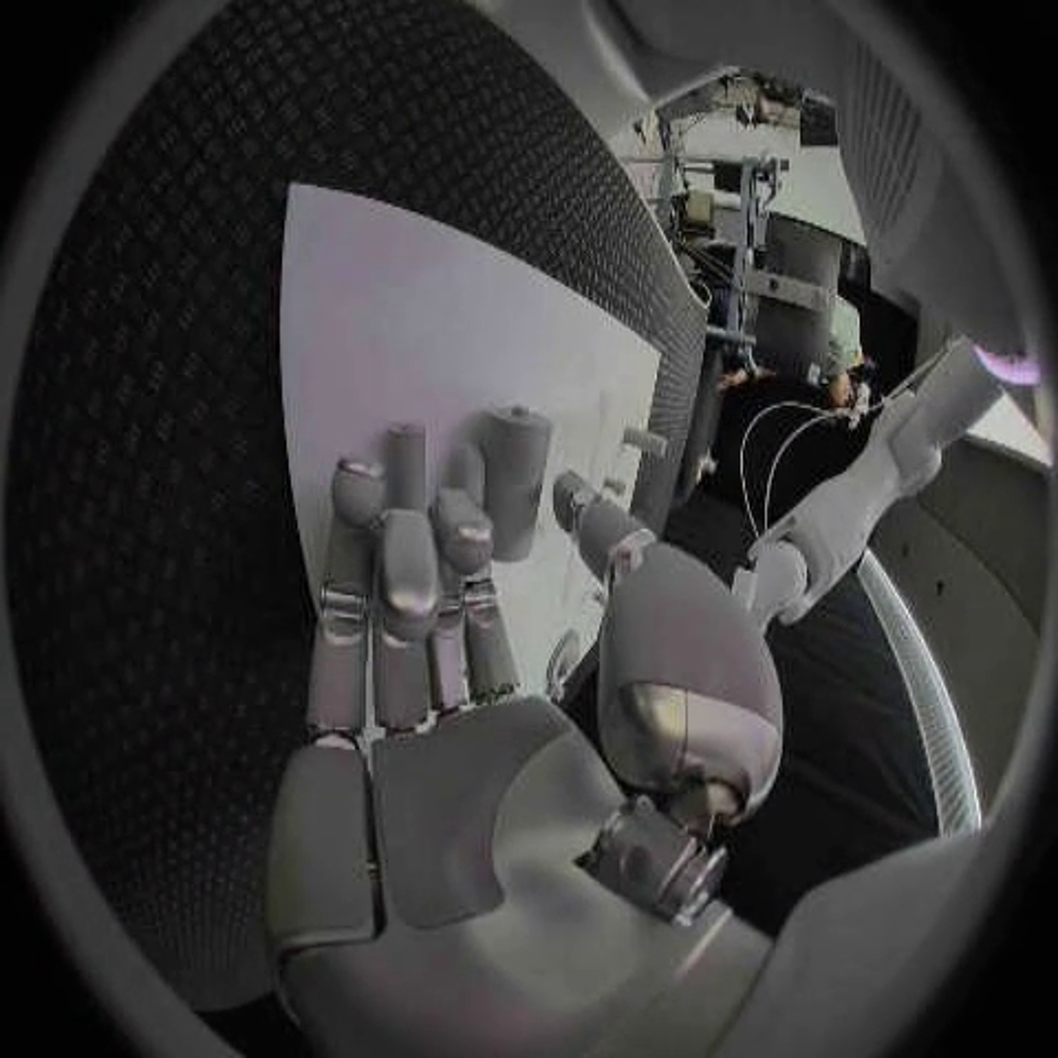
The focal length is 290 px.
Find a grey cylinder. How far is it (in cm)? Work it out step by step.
Pixel: (516, 441)
Edges: (486, 483), (541, 483)
Size in pixels = 541 − 486 = 55 px
True size ≈ 2.6 cm
Depth = focal length × true size ÷ size in pixels = 290 × 2.6 ÷ 55 = 13.7 cm
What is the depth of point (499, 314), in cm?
13.1
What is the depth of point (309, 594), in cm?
10.3
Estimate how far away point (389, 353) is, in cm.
9.7
